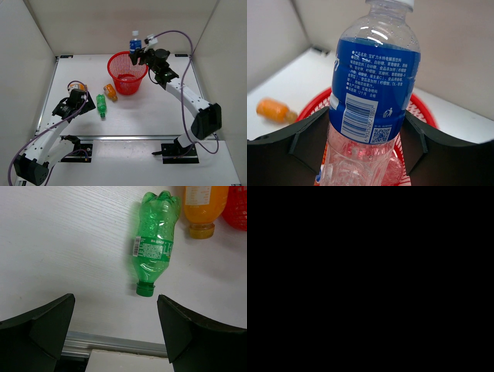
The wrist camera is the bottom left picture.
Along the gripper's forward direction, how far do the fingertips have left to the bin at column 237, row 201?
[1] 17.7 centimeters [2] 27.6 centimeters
[1] 17.7 centimeters
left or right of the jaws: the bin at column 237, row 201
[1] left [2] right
[2] right
